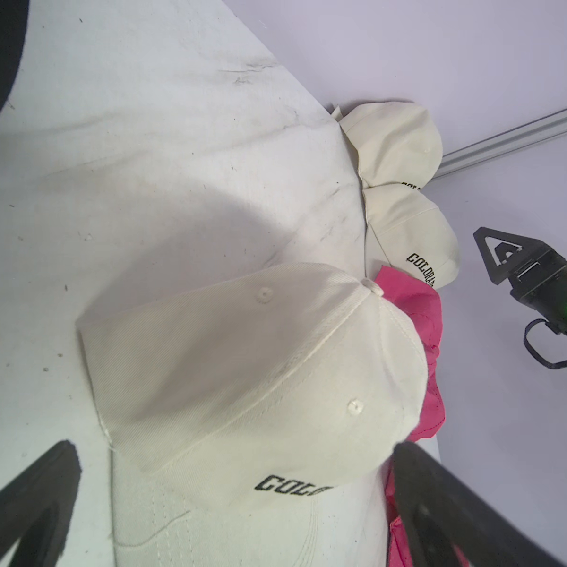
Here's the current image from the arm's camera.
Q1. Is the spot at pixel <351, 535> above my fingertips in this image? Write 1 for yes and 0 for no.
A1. 0

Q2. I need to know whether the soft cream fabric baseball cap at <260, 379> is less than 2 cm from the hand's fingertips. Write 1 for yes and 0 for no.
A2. 0

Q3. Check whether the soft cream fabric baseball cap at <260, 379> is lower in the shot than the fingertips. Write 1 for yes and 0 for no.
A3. 0

